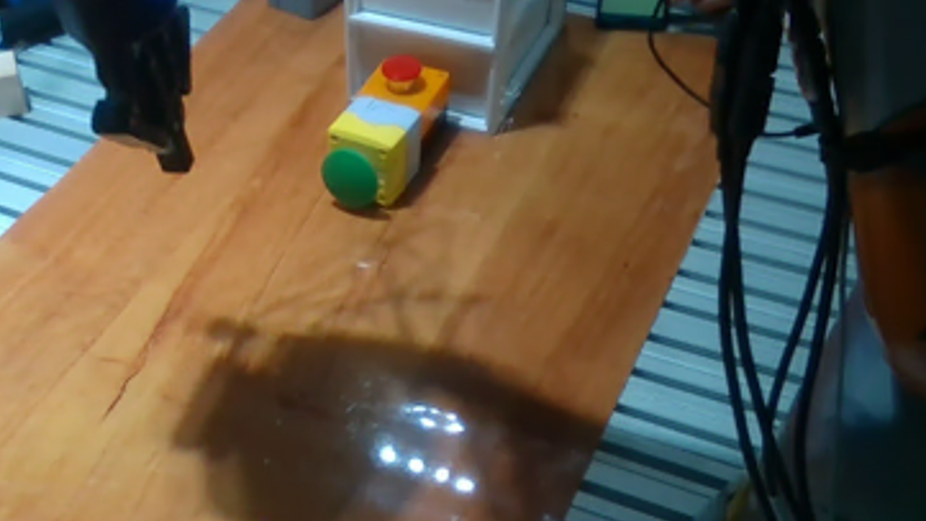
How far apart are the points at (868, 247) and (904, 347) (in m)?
0.048
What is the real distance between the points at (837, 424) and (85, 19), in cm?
50.4
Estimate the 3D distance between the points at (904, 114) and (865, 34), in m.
0.037
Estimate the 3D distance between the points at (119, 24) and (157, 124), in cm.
9.4
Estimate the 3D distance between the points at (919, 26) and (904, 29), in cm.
0.6
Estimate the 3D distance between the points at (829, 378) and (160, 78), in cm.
45.6
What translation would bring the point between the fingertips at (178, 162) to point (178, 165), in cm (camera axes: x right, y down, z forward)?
0.2, 0.5, -1.6
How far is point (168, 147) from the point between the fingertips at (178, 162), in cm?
3.5
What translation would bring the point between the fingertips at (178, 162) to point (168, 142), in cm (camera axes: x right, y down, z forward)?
-0.3, -0.7, -3.5
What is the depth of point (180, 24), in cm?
80.4
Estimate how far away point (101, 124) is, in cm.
74.5
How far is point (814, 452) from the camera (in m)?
0.688
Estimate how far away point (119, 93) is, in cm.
74.5
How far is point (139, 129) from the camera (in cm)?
75.9
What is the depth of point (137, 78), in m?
0.752
